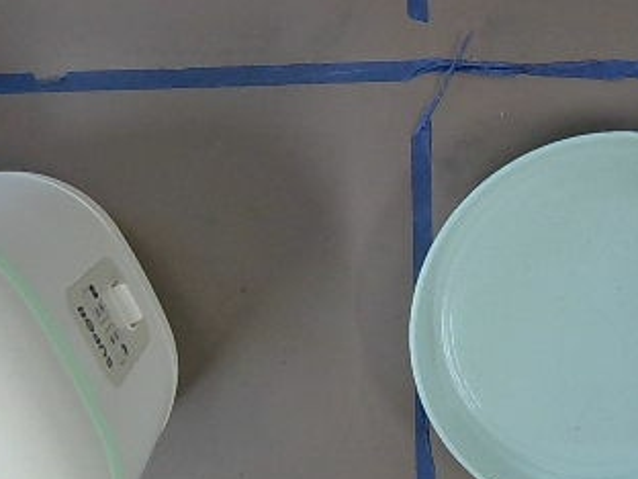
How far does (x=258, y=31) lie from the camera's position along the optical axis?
18.15 inches

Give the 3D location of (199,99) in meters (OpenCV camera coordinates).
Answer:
(-0.059, -0.070, 0.471)

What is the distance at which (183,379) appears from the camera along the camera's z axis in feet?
1.66

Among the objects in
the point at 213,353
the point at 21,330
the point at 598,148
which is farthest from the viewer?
the point at 213,353

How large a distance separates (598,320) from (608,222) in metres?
0.05

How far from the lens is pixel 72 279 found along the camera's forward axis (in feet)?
1.26

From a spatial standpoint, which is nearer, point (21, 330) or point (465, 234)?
point (21, 330)

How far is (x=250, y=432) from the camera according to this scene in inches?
20.14

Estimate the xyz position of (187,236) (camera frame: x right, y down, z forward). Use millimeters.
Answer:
(-67, -2, 488)

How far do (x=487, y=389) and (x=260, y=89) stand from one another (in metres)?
0.19

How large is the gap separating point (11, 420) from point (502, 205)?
9.68 inches

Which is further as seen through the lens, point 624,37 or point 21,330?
point 624,37

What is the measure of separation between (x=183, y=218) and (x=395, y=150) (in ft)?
0.37

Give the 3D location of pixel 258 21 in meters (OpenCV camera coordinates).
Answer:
(-0.030, -0.107, 0.460)

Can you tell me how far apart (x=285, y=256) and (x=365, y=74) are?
4.00 inches

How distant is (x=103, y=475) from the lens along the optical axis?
344 mm

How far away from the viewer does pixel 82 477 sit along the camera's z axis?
0.34 m

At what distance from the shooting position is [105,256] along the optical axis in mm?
429

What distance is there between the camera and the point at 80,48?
0.47m

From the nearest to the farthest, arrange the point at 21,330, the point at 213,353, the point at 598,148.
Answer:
the point at 21,330
the point at 598,148
the point at 213,353

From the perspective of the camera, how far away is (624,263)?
0.47m

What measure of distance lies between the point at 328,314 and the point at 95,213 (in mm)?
128

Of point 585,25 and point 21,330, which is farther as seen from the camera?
point 585,25
